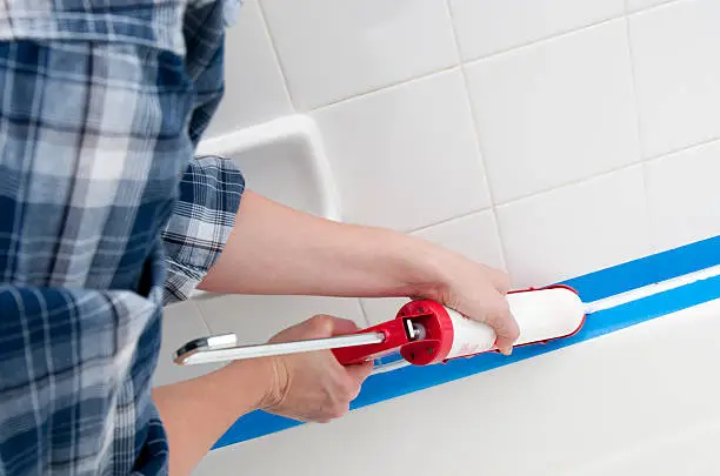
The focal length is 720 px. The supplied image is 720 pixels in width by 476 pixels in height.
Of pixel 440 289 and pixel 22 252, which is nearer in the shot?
pixel 22 252

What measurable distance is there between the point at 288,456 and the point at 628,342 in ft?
1.53

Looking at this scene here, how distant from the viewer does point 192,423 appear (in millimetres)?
696

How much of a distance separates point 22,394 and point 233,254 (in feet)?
0.86

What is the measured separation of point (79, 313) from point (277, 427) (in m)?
0.56

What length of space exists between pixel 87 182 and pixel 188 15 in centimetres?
11

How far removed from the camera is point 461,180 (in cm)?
89

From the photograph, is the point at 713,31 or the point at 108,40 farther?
the point at 713,31

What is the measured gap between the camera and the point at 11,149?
375 millimetres

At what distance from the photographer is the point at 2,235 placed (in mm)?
391

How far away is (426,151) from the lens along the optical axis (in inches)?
33.9

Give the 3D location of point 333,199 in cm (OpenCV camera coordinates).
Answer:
(-3, -5, 85)

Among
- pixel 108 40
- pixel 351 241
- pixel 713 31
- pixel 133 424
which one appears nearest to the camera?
pixel 108 40

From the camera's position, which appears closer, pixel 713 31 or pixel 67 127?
pixel 67 127

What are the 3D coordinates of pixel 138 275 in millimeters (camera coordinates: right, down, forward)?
(-139, 24, 452)

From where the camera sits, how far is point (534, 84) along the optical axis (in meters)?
0.84

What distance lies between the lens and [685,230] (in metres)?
0.98

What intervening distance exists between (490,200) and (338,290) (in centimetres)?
28

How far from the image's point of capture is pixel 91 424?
1.47ft

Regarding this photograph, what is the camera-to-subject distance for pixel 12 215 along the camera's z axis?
0.39 m

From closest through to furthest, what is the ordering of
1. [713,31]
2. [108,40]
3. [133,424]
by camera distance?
[108,40] < [133,424] < [713,31]

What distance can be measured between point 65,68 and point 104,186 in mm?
67

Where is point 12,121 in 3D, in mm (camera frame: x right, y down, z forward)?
(-180, -60, 372)
